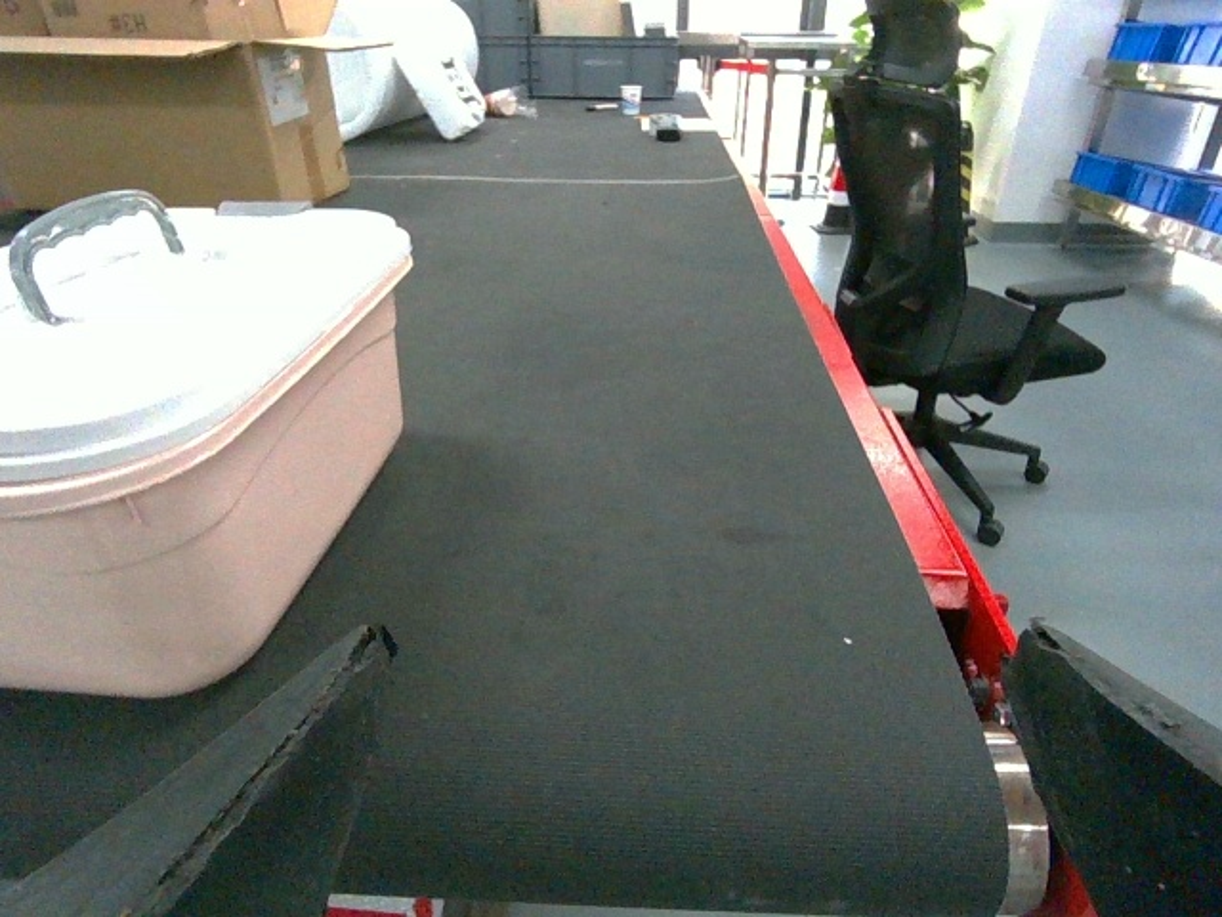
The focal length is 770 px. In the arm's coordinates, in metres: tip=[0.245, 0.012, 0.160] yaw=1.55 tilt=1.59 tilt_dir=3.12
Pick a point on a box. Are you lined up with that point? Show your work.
Box: at (172, 516)
Spot straight below the gripper: below the picture
Error right in the picture ≈ -0.189 m
Error up in the picture ≈ 0.175 m
Picture right, in the arm's axes = (cos(yaw), sin(yaw)) = (cos(1.55), sin(1.55)) = (0.021, 1.000)
Picture up, in the arm's axes = (-sin(yaw), cos(yaw)) = (-1.000, 0.021)
Move = error right × picture right + error up × picture up = -0.189 × (0.021, 1.000) + 0.175 × (-1.000, 0.021) = (-0.179, -0.185) m
Goal = tip + move = (0.245, 0.012) + (-0.179, -0.185) = (0.066, -0.173) m
Length of the move = √((-0.179)² + (-0.185)²) = 0.257 m
Lined up (within 0.02 m)? 0.257 ≥ 0.02, so no
